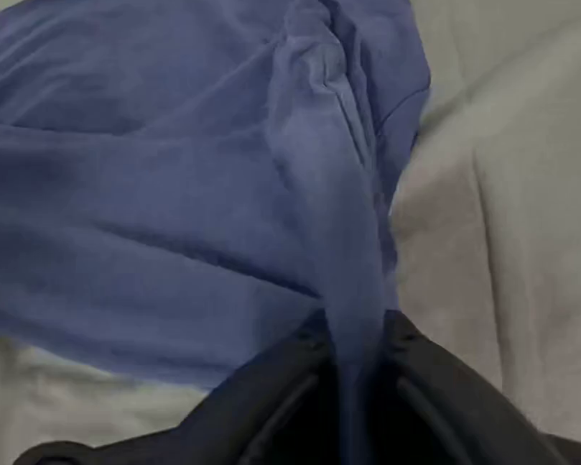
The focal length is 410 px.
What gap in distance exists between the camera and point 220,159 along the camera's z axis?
0.673 feet

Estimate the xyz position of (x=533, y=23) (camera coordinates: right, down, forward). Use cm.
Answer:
(15.3, -12.8, 20.1)

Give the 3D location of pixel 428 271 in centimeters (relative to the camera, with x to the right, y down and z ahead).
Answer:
(5.8, 1.8, 16.8)

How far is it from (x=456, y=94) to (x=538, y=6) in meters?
0.105

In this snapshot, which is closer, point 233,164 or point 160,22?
point 233,164

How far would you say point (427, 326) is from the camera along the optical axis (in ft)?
0.521

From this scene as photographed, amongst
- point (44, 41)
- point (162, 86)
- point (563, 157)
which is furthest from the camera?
point (44, 41)

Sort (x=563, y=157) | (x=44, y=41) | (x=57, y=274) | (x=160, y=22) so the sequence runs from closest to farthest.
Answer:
(x=563, y=157) < (x=57, y=274) < (x=160, y=22) < (x=44, y=41)

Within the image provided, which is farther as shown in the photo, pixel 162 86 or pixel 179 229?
pixel 162 86

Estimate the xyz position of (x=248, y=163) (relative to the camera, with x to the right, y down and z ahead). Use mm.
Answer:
(-21, -33, 200)

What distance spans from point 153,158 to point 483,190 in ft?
0.560

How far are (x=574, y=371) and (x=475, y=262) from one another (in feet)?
0.211

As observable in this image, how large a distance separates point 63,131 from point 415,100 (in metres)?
0.224

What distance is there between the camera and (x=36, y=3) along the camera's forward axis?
1.095 feet

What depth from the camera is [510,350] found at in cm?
14.6

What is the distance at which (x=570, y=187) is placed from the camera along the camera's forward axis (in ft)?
0.531

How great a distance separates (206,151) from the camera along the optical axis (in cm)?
20.8

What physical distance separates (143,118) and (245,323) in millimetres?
136

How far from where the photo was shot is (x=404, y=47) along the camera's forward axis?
0.201 m

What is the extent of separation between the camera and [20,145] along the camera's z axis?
0.758ft

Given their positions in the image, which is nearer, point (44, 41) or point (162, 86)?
point (162, 86)

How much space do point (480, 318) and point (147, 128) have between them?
0.199 m

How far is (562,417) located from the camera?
0.425 feet
